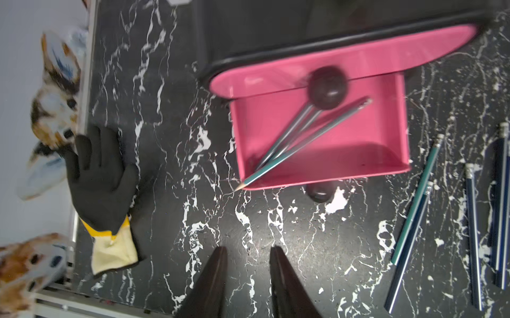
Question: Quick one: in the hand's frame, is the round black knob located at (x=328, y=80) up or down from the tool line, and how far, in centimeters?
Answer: Move the gripper 7.5 centimeters up.

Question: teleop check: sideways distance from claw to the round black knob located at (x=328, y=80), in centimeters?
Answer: Close to 5.8 centimeters to the right.

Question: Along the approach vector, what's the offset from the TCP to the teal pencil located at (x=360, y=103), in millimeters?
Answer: That'd be 142 millimeters.

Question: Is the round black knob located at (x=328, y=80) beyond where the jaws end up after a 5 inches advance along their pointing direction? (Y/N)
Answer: N

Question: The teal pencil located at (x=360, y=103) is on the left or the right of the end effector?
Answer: Right, that's it.

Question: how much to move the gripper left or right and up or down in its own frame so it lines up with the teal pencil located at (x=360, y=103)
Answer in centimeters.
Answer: Move 12.5 centimeters to the right and 4.7 centimeters up.

